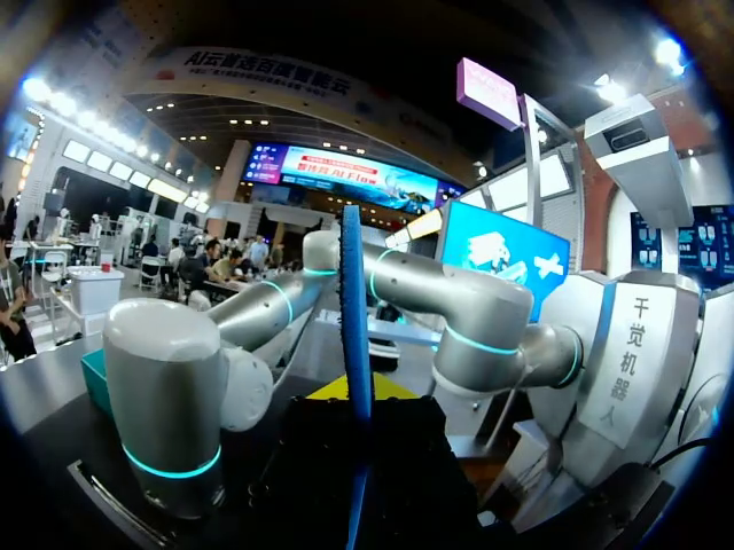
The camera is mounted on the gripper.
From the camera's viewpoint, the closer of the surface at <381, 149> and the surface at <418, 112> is the surface at <418, 112>.
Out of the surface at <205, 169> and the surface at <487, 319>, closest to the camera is the surface at <487, 319>.
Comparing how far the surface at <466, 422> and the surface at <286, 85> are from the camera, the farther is the surface at <286, 85>.
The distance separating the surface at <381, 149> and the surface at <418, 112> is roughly 132 centimeters.
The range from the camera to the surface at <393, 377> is 297 centimeters.
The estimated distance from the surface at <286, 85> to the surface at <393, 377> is 564 centimeters.
